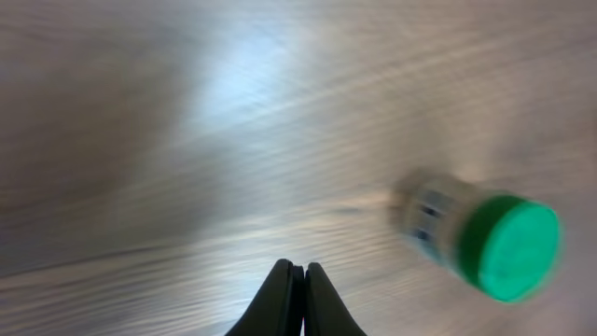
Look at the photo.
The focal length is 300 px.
**Question:** What depth would a depth sensor at the camera report for the jar seen at 486,231, in cm? Answer in a sentence.
**Answer:** It's about 19.5 cm away.

**Question:** Can you tell whether the jar seen at 486,231 is broader than 10 cm? (yes/no)
**Answer:** No

